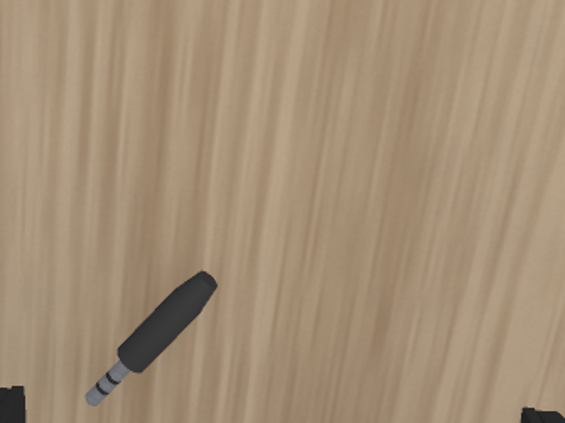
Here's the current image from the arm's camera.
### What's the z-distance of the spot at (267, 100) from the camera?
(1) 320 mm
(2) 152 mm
(2) 152 mm

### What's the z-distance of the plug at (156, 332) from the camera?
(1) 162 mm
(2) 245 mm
(1) 162 mm

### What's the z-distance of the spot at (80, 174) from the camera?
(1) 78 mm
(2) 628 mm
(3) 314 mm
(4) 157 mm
(4) 157 mm

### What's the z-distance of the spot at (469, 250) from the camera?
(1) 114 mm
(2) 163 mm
(2) 163 mm

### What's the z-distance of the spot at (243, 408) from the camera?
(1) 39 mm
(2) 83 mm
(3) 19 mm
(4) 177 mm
(4) 177 mm

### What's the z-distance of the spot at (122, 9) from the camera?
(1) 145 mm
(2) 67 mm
(1) 145 mm

